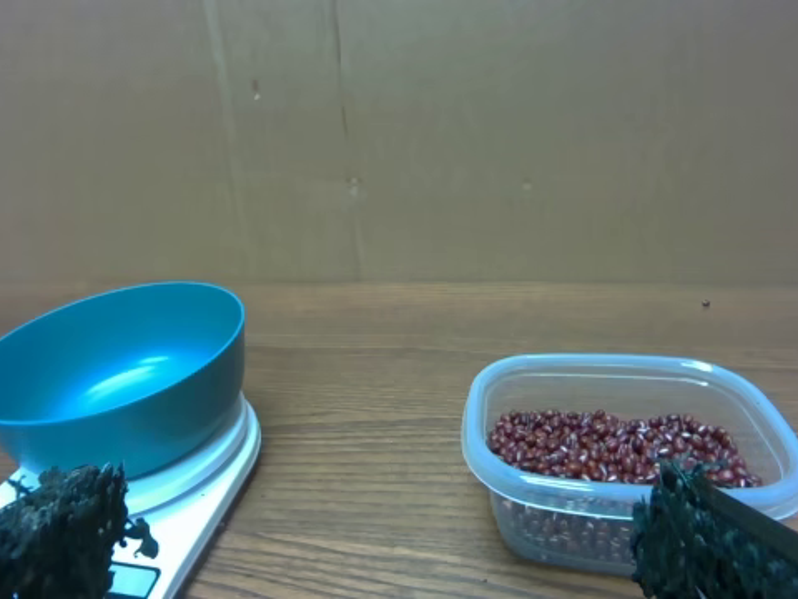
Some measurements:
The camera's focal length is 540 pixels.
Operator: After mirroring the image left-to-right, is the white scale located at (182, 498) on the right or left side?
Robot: Right.
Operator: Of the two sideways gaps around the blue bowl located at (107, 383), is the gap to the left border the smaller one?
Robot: Yes.
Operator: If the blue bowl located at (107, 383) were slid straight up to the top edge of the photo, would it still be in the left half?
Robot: Yes.
